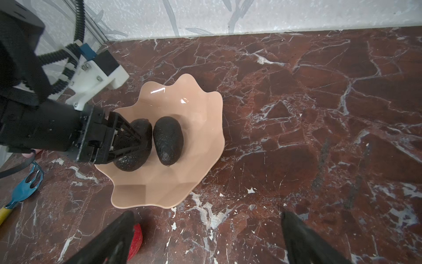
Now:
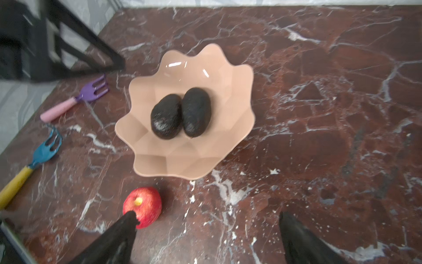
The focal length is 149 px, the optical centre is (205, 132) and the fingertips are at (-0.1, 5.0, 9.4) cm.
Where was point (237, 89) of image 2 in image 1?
[210, 114]
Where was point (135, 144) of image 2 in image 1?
[114, 175]
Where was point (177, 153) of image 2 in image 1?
[157, 180]
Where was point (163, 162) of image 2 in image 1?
[142, 191]
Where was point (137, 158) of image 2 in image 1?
[115, 190]
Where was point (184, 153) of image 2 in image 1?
[163, 180]
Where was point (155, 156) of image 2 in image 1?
[134, 185]
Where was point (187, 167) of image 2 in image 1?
[165, 195]
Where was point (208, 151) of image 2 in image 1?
[186, 176]
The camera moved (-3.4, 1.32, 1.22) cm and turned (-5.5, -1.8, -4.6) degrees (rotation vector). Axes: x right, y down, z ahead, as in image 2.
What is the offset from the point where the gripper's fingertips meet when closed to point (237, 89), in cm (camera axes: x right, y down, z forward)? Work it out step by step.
Match in image 1: (210, 114)
Lens distortion: small
Without the rotation = (210, 114) rotated by (5.5, 1.8, 4.6) degrees = (217, 100)
Shift in x = 217 − 237 = -20 px
Pixels from centre = 217 − 205 = 12 px
Depth = (focal length × move right − pixels from centre × move ahead) ÷ shift = (149 × (-3.4) − 12 × 1.22) ÷ (-20) = (-506.6 − 14.64) ÷ (-20) = -521.24 ÷ (-20) = 26.1 cm
Right of the camera ≈ 5.5 cm
Down from the camera ≈ -7.1 cm
Offset = (right, down, depth) − fingertips = (5.5, -7.1, 26.1) − (-0.1, 5.0, 9.4) = (5.6, -12.1, 16.7) cm
Between the fingers? no
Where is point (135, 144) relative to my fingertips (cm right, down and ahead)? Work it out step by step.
Match in image 1: (114, 175)
Lens distortion: small
Without the rotation = (114, 175) rotated by (5.5, 1.8, 4.6) degrees = (120, 152)
Shift in x = 120 − 135 = -15 px
Pixels from centre = 120 − 205 = -85 px
Depth = (focal length × move right − pixels from centre × move ahead) ÷ shift = (149 × (-3.4) − (-85) × 1.22) ÷ (-15) = (-506.6 − (-103.7)) ÷ (-15) = -402.9 ÷ (-15) = 26.9 cm
Right of the camera = (x − centre x) × depth ÷ focal length = (135 − 205) × 26.9 ÷ 149 = -12.6 cm
Down from the camera = (y − centre y) × depth ÷ focal length = (144 − 132) × 26.9 ÷ 149 = 2.2 cm
Offset = (right, down, depth) − fingertips = (-12.6, 2.2, 26.9) − (-0.1, 5.0, 9.4) = (-12.5, -2.8, 17.5) cm
Between the fingers? no
